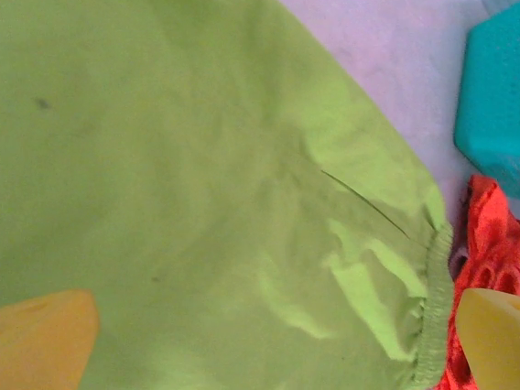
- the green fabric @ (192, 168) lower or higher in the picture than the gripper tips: higher
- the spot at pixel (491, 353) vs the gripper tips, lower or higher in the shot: lower
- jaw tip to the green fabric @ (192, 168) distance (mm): 130
